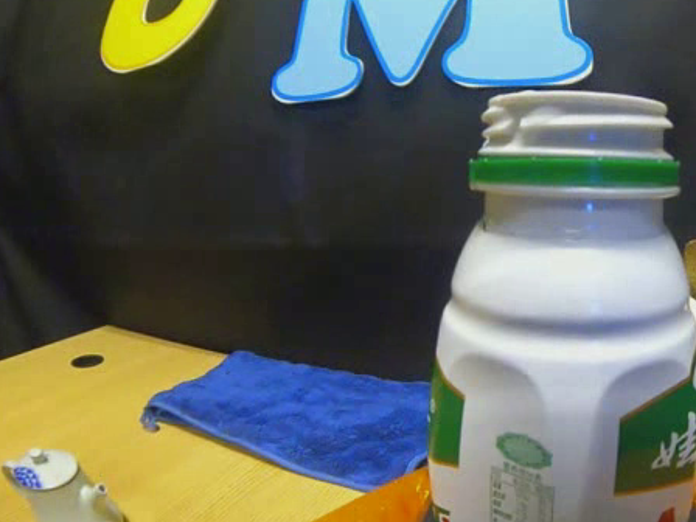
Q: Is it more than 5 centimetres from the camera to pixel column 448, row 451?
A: yes
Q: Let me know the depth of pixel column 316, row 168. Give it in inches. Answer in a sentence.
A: In this image, the depth of pixel column 316, row 168 is roughly 21.0 inches.
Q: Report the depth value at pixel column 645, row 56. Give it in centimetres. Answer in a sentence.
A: The depth of pixel column 645, row 56 is 37.0 centimetres.
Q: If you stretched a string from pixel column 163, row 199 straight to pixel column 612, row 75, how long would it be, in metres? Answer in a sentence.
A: Pixel column 163, row 199 and pixel column 612, row 75 sit about 0.580 metres from each other.
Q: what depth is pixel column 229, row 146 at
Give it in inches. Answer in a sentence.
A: The camera is separated from pixel column 229, row 146 by 22.9 inches.
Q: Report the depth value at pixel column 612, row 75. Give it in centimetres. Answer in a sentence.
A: Along the camera's viewing axis, pixel column 612, row 75 is 38.5 centimetres out.
